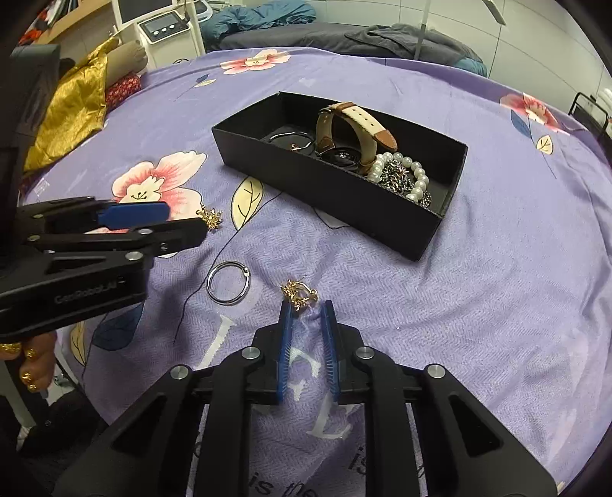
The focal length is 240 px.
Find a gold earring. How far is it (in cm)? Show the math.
Position in the image: (298, 293)
Edge pixels: (287, 300), (308, 287)
Size in the image = sqrt((308 - 287)**2 + (300 - 287)**2) = 25 px
Physical size ~ 1.4 cm
Depth = focal length * physical size / size in the image = 240 * 1.4 / 25 = 13.4 cm
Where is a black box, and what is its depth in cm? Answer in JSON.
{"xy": [344, 199], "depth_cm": 14.1}
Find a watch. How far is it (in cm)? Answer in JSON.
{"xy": [346, 138], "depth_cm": 20.8}
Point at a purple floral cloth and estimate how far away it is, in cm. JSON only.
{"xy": [478, 306], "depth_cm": 10.8}
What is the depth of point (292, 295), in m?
0.129
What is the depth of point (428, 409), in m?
0.052
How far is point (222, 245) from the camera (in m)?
0.157
